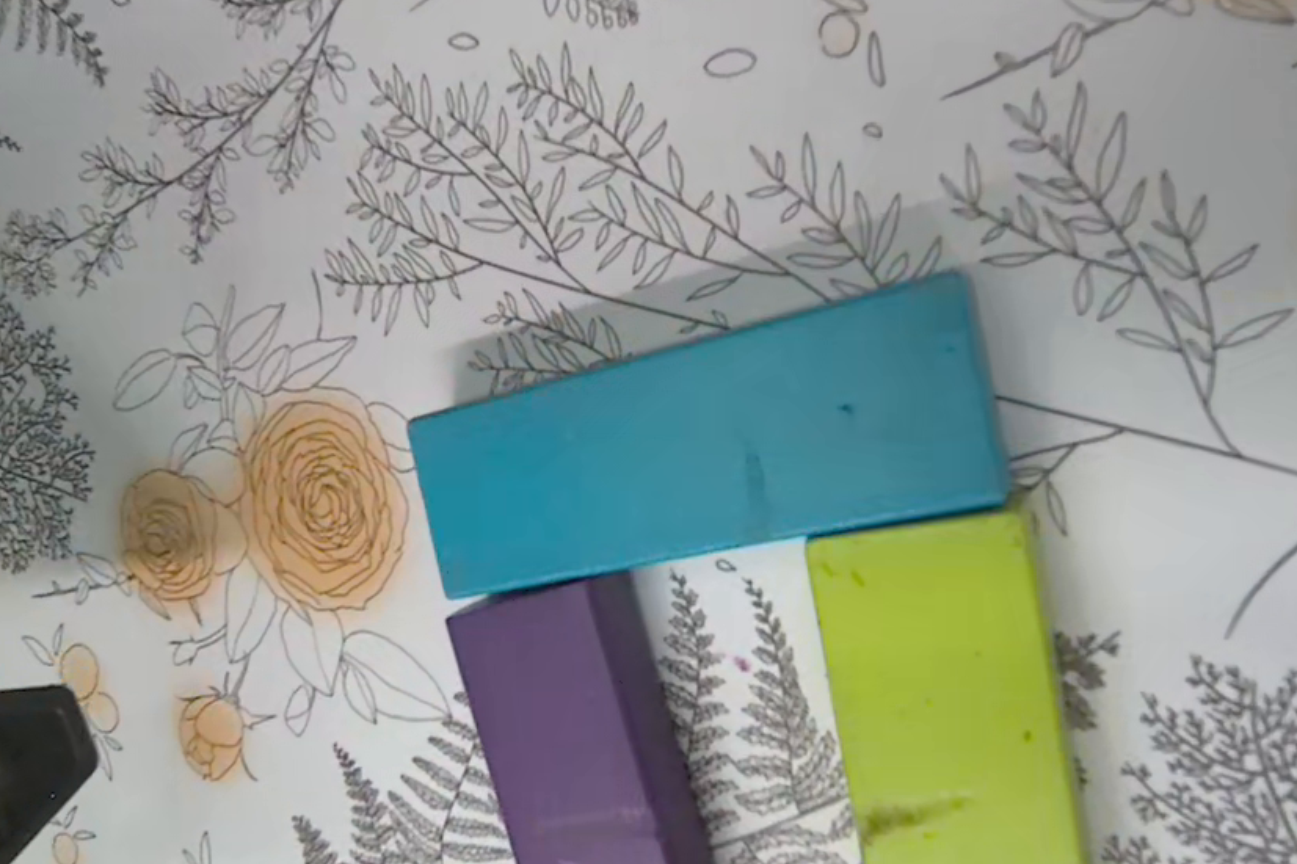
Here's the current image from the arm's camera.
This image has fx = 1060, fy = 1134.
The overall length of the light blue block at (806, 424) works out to 8.9 centimetres.
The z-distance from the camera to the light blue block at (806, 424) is 14.7 centimetres.
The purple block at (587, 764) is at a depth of 16.8 centimetres.
